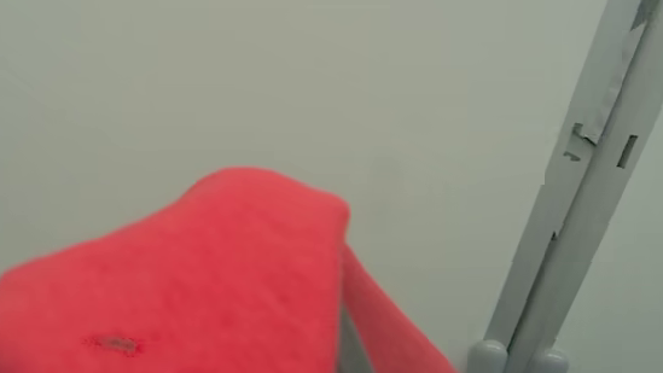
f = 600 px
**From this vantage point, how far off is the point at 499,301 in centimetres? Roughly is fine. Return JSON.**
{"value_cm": 71}

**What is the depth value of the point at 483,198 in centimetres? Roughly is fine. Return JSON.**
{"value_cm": 66}

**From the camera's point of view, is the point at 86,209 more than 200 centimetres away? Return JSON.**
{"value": false}

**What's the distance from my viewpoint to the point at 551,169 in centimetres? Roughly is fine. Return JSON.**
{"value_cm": 65}

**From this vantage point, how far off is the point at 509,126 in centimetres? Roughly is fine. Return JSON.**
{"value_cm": 63}

